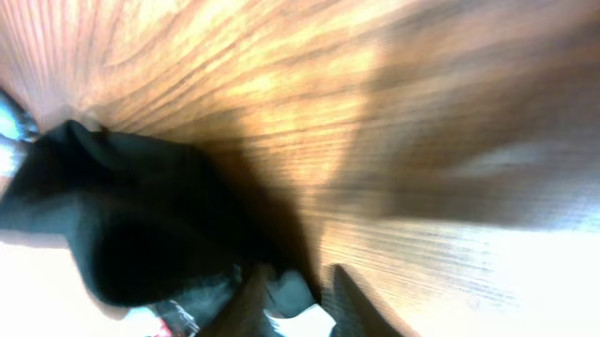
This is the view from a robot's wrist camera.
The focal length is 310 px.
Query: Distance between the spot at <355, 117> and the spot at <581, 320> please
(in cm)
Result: Estimated: 7 centimeters.
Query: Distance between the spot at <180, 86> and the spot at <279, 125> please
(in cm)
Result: Estimated: 5 centimeters.
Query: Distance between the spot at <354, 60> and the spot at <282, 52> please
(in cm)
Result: Estimated: 2 centimeters.
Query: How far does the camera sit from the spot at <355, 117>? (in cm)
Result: The depth is 7 centimeters.
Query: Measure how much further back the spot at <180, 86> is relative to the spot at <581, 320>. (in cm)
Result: I'd say 4 centimeters.
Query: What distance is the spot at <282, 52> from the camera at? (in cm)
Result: It's roughly 7 centimeters from the lens.
